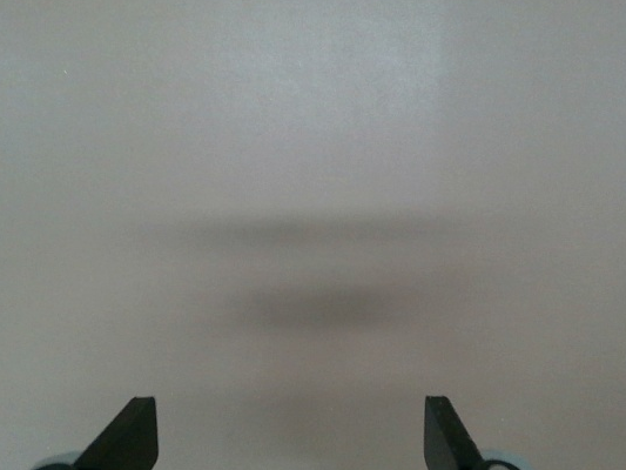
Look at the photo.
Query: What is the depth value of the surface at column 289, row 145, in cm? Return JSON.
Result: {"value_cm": 47.3}
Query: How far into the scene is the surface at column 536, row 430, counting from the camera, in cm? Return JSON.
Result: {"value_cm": 53.2}
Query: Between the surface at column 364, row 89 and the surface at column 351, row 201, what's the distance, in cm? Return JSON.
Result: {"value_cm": 11.4}
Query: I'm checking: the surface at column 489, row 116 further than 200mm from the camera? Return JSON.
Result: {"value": true}
